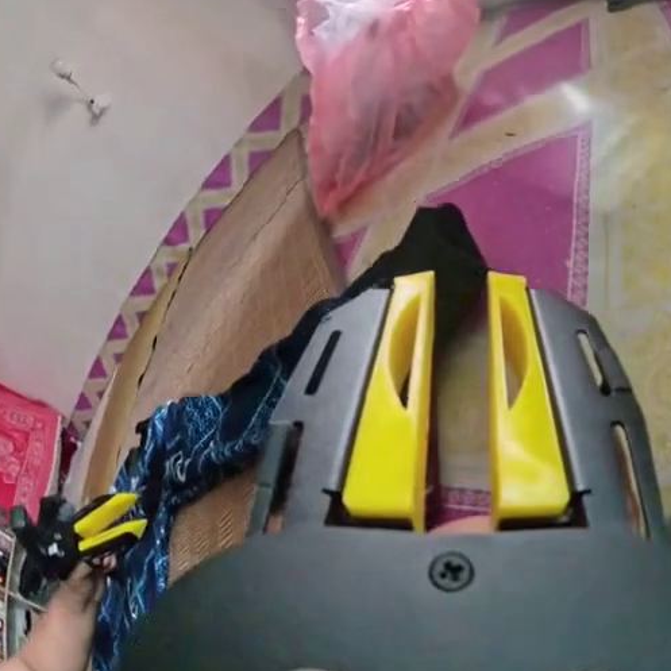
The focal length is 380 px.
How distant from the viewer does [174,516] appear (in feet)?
1.789

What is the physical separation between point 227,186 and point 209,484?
75.42 inches

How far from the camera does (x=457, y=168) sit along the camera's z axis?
38.3 cm

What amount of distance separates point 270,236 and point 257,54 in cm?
153.2

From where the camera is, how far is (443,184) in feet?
1.256

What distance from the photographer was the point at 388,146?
501 mm

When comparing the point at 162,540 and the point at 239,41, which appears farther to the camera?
the point at 239,41

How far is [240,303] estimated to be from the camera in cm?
72.1

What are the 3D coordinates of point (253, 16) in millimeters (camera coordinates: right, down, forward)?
(-558, -1554, 1555)

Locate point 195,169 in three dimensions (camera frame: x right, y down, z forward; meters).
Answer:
(-0.823, -0.860, 1.982)

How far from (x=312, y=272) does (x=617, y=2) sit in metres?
0.592

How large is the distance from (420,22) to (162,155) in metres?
1.947

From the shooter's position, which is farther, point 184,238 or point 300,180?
point 184,238

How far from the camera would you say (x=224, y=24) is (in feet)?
5.139

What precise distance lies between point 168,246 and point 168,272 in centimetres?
15.9

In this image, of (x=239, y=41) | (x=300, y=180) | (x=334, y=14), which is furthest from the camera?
(x=239, y=41)

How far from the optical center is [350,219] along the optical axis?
511mm

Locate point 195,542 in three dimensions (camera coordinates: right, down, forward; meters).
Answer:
(-0.191, 0.257, 0.454)

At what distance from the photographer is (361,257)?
433 mm

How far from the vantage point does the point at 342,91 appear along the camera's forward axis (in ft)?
1.584

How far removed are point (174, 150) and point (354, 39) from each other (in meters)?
1.831

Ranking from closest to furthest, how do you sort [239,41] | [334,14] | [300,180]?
1. [334,14]
2. [300,180]
3. [239,41]

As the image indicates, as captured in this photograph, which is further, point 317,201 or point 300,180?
point 300,180
